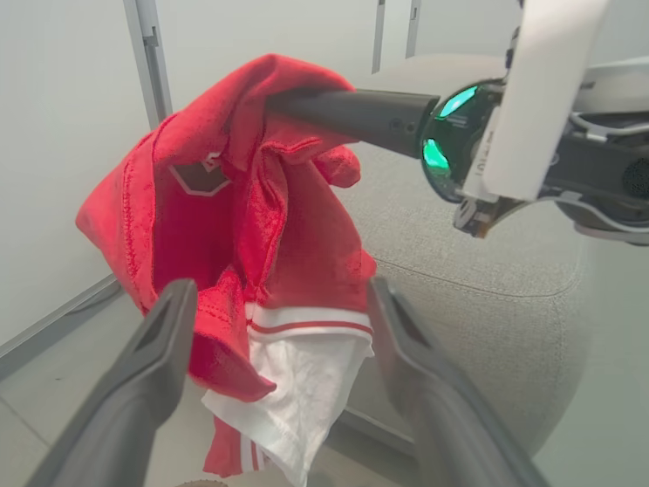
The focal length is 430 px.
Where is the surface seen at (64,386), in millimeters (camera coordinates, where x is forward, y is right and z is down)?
(711, -466, 257)

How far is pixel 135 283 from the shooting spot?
0.19 m

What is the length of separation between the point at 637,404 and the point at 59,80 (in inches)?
43.01

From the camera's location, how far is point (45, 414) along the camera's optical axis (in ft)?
2.17

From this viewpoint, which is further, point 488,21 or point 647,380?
point 488,21

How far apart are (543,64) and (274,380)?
0.653 feet

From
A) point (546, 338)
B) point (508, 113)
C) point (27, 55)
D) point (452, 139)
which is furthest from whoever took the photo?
point (27, 55)

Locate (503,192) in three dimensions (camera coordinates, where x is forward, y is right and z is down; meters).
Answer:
(0.154, 0.062, -0.018)

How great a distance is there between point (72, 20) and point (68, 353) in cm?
59.7

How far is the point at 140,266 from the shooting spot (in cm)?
19.3

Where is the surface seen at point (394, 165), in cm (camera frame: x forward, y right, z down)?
(52.4, 8.4, -9.3)

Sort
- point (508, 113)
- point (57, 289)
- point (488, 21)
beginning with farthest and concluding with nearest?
point (488, 21) > point (57, 289) > point (508, 113)

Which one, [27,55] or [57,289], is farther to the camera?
[57,289]

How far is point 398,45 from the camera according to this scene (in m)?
1.82

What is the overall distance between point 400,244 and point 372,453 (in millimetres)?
362

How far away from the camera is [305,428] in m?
0.26

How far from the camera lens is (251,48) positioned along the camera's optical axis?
106.7 centimetres

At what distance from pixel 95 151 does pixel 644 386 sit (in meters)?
1.06

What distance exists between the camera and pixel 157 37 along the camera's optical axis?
2.684 feet

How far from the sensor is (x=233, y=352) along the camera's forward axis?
19.4 centimetres

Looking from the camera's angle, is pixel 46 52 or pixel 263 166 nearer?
pixel 263 166

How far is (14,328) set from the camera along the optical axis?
0.69m

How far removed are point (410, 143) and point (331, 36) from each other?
4.445 ft
